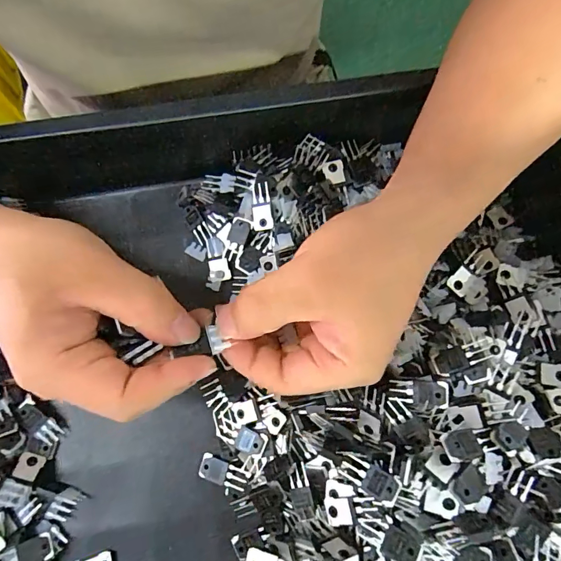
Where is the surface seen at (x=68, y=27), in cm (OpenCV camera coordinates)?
(-13.9, -16.6, 27.9)

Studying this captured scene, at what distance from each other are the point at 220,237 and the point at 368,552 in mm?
230

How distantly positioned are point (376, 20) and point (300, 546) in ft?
1.78

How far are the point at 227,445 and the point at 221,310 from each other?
0.393ft

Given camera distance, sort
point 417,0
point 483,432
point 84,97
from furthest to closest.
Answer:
point 417,0
point 84,97
point 483,432

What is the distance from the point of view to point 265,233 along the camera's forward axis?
32.5 cm

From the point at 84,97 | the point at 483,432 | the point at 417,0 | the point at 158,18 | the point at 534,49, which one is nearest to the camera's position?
the point at 534,49

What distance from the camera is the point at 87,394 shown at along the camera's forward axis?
18.0 cm

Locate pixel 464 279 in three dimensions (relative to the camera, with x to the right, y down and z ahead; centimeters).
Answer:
(12.7, 0.0, 29.1)

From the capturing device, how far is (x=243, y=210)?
323 millimetres

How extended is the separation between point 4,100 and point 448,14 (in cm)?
113.1

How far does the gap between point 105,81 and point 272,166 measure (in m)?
0.15

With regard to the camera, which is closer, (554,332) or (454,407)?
(454,407)

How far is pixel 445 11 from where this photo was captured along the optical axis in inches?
18.31

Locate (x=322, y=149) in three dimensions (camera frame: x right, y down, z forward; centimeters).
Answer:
(3.1, -9.7, 31.3)

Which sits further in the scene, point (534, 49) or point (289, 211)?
point (289, 211)

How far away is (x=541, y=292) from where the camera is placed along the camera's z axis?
0.29m

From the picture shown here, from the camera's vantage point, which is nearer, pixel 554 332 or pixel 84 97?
pixel 554 332

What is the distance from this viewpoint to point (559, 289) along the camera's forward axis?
0.928ft

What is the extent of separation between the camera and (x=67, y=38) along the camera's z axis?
287 mm

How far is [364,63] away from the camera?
0.53 metres

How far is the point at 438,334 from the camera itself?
0.28 m

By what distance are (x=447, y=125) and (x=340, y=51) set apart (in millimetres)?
389
